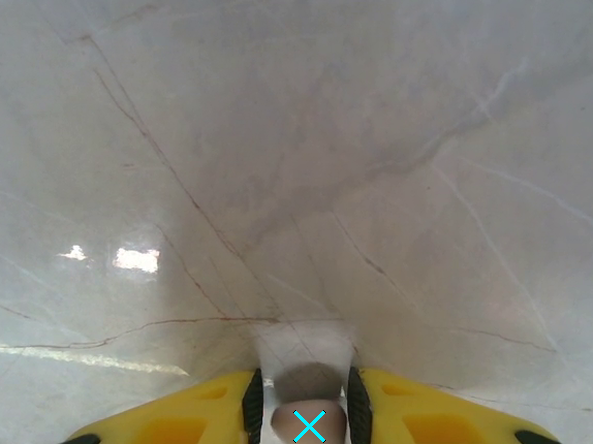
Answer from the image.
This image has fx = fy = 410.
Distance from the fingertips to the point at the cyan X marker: 9 millimetres.
